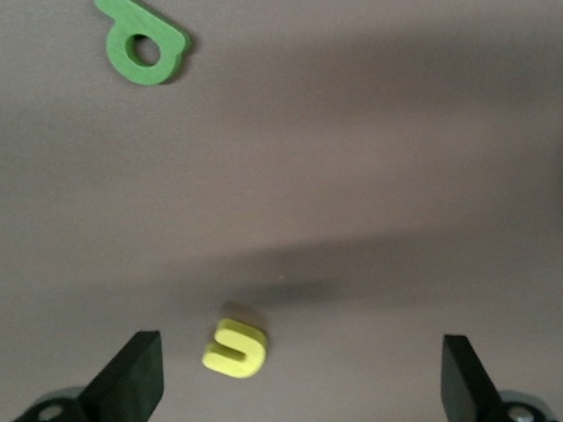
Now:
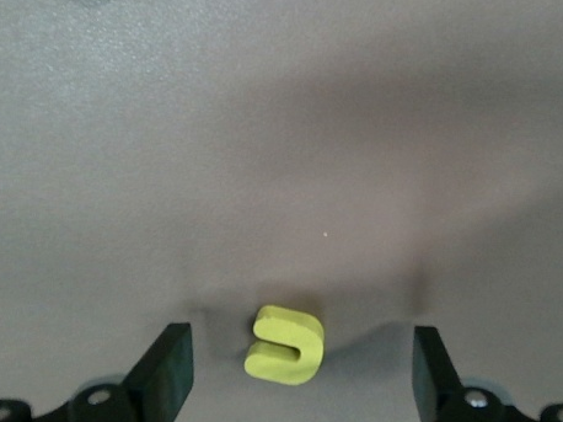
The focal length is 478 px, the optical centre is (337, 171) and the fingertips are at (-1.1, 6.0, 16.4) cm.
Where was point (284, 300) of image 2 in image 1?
[240, 315]
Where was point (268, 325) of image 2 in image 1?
[225, 334]
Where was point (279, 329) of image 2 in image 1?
[233, 338]
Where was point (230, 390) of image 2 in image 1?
[188, 375]
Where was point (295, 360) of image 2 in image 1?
[242, 361]
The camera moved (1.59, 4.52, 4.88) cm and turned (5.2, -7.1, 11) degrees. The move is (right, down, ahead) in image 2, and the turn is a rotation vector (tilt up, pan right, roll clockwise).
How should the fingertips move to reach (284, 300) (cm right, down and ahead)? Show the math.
Same point in image 1: (240, 315)
Lens distortion: small
Without the rotation = (240, 315) rotated by (-5.2, 7.1, -11) degrees = (332, 372)
Shift in y = 372 − 300 = 72 px
Pixels from centre = 372 − 171 = 201 px
Depth = (focal length × move down − pixels from centre × move ahead) / shift = (478 × 4.52 − 201 × 4.88) / 72 = (2160.56 − 980.88) / 72 = 1179.68 / 72 = 16.4 cm
Right of the camera = (x − centre x) × depth / focal length = (284 − 337) × 16.4 / 478 = -1.8 cm
Down from the camera = (y − centre y) × depth / focal length = (300 − 171) × 16.4 / 478 = 4.4 cm
From the fingertips = (right, down, depth) − fingertips = (-1.8, 4.4, 16.4) − (-1.1, 6.0, 16.4) = (-0.7, -1.6, 0.0) cm
If I closed now, would that point be between the fingertips? maybe
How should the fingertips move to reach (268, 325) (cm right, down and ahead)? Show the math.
Same point in image 1: (225, 334)
Lens distortion: small
Without the rotation = (225, 334) rotated by (-5.2, 7.1, -11) degrees = (320, 394)
Shift in y = 394 − 325 = 69 px
Pixels from centre = 394 − 171 = 223 px
Depth = (focal length × move down − pixels from centre × move ahead) / shift = (478 × 4.52 − 223 × 4.88) / 69 = (2160.56 − 1088.24) / 69 = 1072.32 / 69 = 15.5 cm
Right of the camera = (x − centre x) × depth / focal length = (268 − 337) × 15.5 / 478 = -2.2 cm
Down from the camera = (y − centre y) × depth / focal length = (325 − 171) × 15.5 / 478 = 5.0 cm
From the fingertips = (right, down, depth) − fingertips = (-2.2, 5.0, 15.5) − (-1.1, 6.0, 16.4) = (-1.1, -1.0, -0.9) cm
If I closed now, would that point be between the fingertips? maybe
